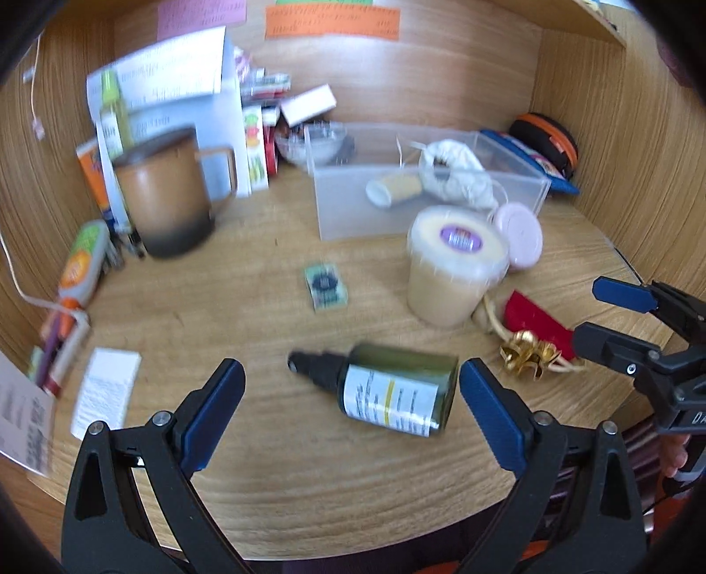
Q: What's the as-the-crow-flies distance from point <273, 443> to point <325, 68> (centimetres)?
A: 46.8 centimetres
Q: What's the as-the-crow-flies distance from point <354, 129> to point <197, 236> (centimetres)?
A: 23.3 centimetres
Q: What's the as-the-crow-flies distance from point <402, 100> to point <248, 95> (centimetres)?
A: 26.7 centimetres
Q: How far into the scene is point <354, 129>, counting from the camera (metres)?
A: 0.311 metres
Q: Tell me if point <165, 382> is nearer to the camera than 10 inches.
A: yes
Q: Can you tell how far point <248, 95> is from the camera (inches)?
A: 9.6 inches
